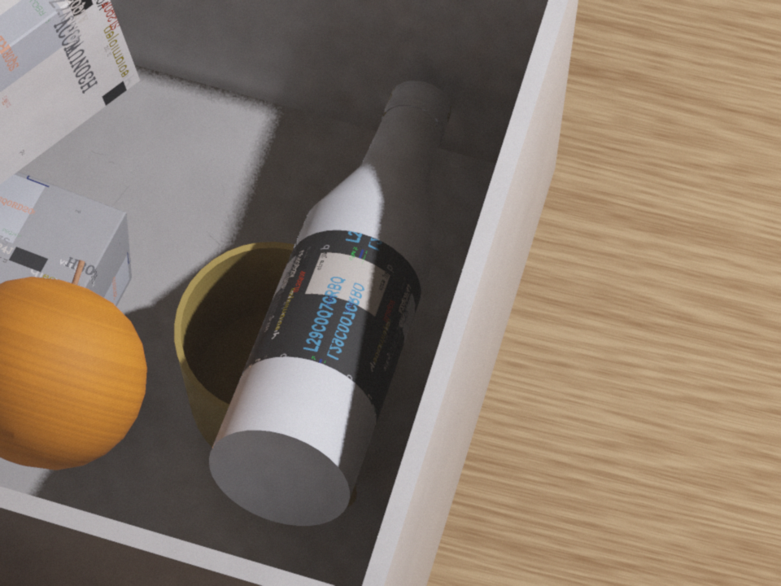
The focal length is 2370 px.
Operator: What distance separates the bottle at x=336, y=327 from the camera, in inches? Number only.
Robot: 38.7
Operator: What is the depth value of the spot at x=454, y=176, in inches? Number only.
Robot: 46.7
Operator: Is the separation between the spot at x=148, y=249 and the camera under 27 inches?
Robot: no
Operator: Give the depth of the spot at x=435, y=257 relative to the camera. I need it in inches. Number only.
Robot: 46.1
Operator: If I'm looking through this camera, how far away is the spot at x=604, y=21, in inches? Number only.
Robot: 48.1
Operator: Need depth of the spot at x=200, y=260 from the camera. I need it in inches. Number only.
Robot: 46.1
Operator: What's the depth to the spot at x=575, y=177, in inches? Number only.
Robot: 46.8
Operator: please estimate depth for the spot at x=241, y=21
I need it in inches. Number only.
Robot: 44.5
